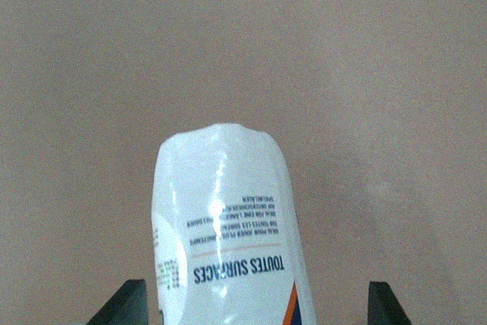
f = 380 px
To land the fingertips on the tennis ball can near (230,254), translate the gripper 10mm left, 26mm up and 12mm back.
